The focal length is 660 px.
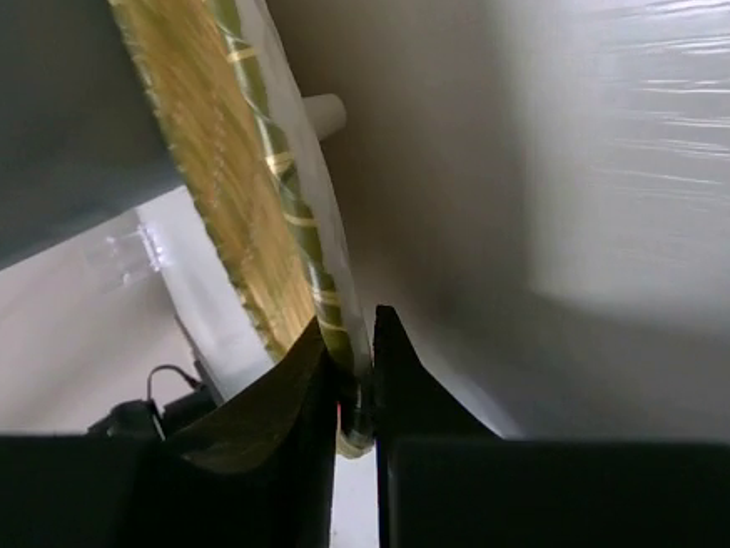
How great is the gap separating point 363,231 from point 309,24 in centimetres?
4.8

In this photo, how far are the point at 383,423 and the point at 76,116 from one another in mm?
162

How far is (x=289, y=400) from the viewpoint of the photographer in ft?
0.303

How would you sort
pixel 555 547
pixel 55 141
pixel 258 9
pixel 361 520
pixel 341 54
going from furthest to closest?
pixel 361 520 → pixel 55 141 → pixel 341 54 → pixel 258 9 → pixel 555 547

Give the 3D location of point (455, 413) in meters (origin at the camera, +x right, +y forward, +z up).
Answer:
(0.012, 0.087, -0.018)

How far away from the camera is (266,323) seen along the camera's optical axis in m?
0.225

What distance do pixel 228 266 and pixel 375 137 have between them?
0.393ft

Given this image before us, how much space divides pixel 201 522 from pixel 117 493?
0.015 metres

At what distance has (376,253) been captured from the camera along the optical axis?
15.4 centimetres

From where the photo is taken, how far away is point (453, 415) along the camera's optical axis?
0.087 metres

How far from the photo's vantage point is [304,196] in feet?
0.344

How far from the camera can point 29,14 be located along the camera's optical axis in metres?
0.184

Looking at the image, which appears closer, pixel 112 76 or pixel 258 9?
pixel 258 9

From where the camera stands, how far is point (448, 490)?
3.3 cm

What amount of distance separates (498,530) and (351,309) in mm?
84

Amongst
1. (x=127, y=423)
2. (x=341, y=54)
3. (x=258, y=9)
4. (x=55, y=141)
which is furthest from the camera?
(x=127, y=423)

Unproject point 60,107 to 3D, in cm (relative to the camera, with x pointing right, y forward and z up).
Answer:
(-9.2, 19.8, 5.0)

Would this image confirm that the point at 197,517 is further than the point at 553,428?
No

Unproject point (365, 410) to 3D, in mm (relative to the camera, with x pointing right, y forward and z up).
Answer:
(0, 123, -25)

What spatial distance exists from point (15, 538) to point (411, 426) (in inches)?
2.18

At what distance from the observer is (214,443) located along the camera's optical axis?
0.075m

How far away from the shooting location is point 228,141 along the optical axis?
188 millimetres

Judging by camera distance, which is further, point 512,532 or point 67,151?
point 67,151
